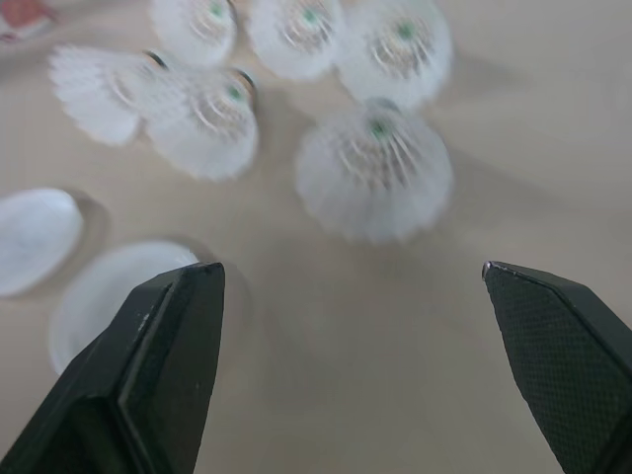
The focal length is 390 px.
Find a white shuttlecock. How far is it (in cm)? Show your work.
Position in the image: (373, 170)
Edge pixels: (303, 201), (445, 150)
Size in pixels = sqrt((445 - 303)^2 + (201 - 150)^2) = 151 px
Actual size ≈ 7.7 cm
Depth = focal length * actual size / size in pixels = 390 * 7.7 / 151 = 19.9 cm
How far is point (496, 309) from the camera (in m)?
0.096
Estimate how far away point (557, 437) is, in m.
0.070
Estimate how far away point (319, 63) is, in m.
0.263
